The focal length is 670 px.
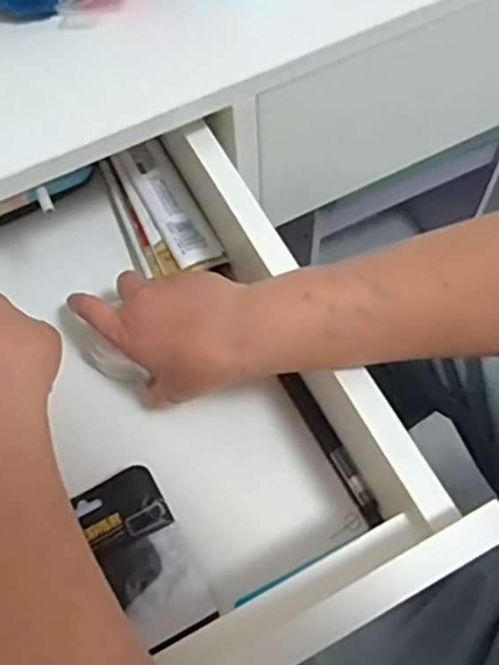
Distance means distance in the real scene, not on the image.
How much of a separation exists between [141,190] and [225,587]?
30.1 cm

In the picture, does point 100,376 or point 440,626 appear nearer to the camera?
point 440,626

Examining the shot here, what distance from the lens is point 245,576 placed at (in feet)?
1.369

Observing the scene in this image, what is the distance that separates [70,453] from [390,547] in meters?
0.228

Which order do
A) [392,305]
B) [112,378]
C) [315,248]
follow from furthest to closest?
[315,248], [112,378], [392,305]

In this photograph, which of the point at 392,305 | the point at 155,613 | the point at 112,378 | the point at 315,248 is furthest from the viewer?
the point at 315,248

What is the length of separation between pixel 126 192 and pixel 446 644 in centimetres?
39.9

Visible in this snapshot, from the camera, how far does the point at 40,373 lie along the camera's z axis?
1.137ft

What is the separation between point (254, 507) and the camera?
0.443 m

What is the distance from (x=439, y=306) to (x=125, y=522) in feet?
0.782

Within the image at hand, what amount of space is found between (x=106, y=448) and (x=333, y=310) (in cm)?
20.4

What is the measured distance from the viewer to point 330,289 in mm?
355

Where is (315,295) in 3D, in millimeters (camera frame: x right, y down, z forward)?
(35, -20, 357)

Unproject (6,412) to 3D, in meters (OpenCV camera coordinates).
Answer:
(-0.115, 0.038, 0.318)

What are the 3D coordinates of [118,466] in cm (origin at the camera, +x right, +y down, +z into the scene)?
(-8.9, 9.1, 45.5)

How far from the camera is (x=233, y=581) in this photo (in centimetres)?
41.5

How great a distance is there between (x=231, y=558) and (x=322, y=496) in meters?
0.072

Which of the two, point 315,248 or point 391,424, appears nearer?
point 391,424

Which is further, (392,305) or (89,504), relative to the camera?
(89,504)

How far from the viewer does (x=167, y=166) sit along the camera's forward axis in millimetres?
541

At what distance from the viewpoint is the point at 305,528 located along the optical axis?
17.19 inches

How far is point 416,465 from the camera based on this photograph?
1.188ft

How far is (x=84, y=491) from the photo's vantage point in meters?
0.442
